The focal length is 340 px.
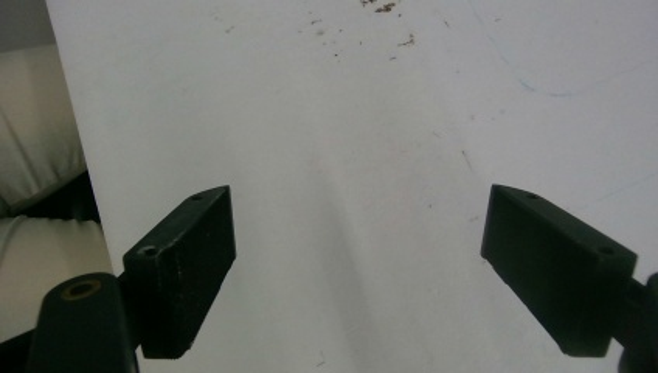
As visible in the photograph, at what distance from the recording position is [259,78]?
0.785ft

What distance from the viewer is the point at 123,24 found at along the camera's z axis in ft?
0.822

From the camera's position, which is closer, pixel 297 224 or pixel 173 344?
pixel 173 344

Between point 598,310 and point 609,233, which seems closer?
point 598,310

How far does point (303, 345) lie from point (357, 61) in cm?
19.3

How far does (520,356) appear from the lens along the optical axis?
19.7 cm

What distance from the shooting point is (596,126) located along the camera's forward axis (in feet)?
0.758

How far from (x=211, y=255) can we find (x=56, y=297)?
0.031m

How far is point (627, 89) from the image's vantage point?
0.780 ft

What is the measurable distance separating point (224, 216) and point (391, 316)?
0.147 metres

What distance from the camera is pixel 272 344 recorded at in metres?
0.199

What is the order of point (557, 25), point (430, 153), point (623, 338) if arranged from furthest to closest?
point (557, 25) → point (430, 153) → point (623, 338)

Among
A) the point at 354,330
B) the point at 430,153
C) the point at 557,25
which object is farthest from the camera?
the point at 557,25

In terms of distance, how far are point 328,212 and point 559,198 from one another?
15.2 cm

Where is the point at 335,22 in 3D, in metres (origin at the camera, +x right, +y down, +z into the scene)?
(0.006, -0.123, 0.250)

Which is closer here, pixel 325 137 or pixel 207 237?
pixel 207 237

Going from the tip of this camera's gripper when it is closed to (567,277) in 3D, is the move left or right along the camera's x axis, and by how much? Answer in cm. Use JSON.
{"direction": "right", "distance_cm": 4.3}

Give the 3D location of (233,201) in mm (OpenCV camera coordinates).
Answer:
(-61, 9, 219)

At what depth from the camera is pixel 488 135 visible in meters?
0.229

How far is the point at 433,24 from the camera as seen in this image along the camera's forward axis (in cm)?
25.0

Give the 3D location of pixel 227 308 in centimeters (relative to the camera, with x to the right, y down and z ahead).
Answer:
(-6.1, 7.4, 20.4)

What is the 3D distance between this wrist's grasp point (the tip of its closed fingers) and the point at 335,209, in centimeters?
10.5

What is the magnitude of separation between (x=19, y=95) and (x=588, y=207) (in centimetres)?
54.4

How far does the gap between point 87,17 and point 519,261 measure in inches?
12.58

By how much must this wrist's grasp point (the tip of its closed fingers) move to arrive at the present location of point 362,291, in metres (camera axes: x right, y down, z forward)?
(0.012, 0.055, 0.093)

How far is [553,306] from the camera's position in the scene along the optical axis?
0.077 metres

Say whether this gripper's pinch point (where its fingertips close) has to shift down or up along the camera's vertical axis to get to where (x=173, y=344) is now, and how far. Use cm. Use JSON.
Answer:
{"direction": "down", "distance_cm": 2.4}
